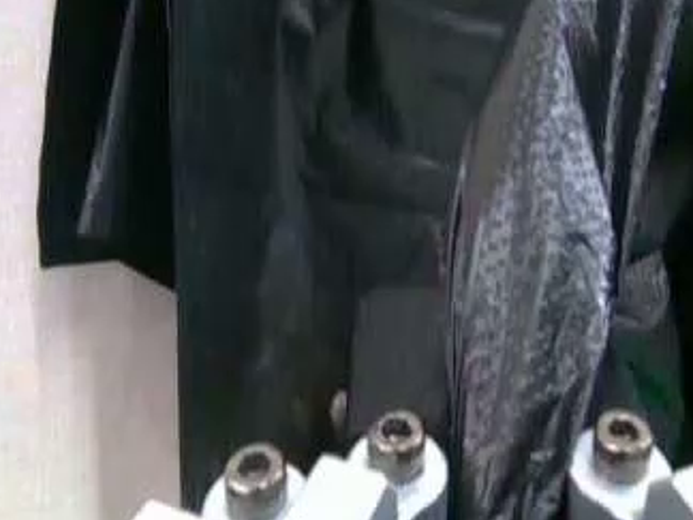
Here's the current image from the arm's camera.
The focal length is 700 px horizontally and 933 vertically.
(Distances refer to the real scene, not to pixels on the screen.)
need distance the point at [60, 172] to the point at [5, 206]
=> Approximately 3 cm.
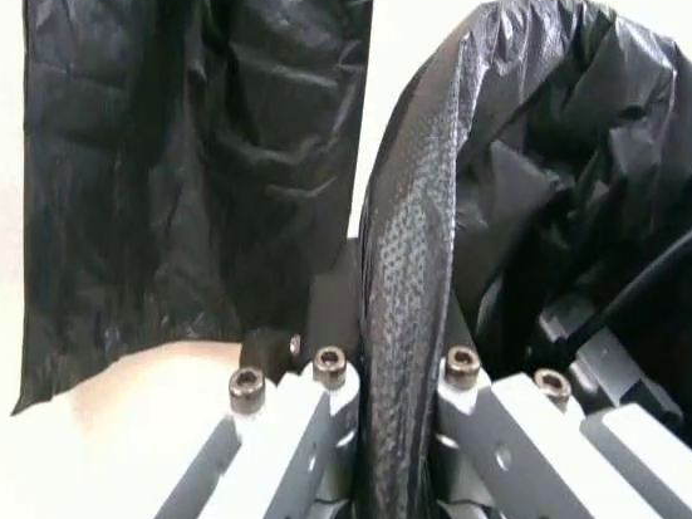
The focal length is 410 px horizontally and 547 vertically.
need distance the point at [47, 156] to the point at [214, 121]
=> Approximately 15 cm.
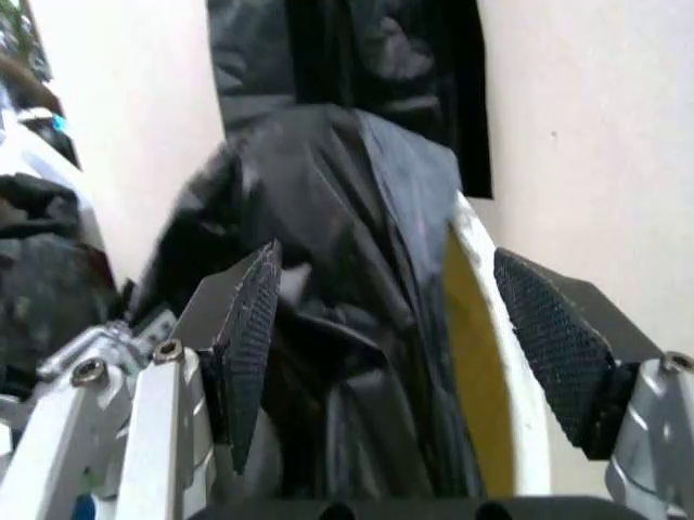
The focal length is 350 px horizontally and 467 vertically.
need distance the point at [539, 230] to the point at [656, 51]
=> Approximately 16 cm.
